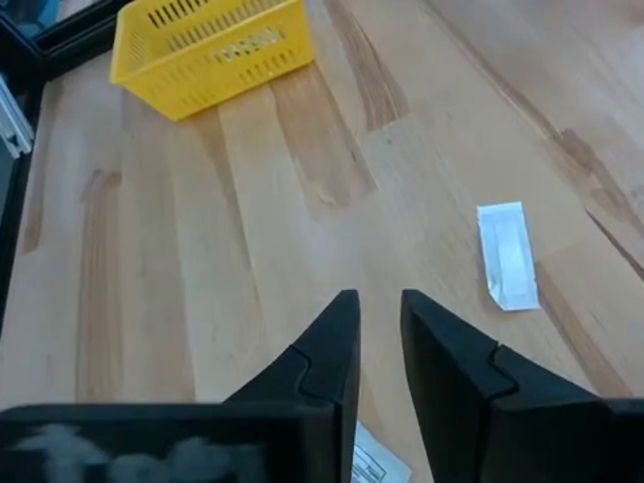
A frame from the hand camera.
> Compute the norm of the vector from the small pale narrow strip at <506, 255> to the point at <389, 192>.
Approximately 8 cm
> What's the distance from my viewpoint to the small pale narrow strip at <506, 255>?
Approximately 21 cm
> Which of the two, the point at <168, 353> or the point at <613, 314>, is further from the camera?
The point at <168, 353>
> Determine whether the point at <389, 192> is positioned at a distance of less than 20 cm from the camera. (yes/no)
No
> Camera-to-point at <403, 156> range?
Approximately 26 cm
